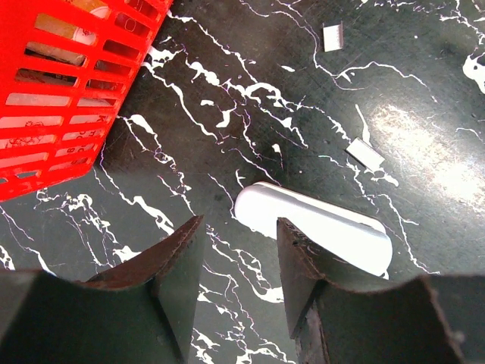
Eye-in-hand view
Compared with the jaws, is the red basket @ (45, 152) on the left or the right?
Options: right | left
left
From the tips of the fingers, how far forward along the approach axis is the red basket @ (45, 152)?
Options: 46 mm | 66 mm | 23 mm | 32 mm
66 mm
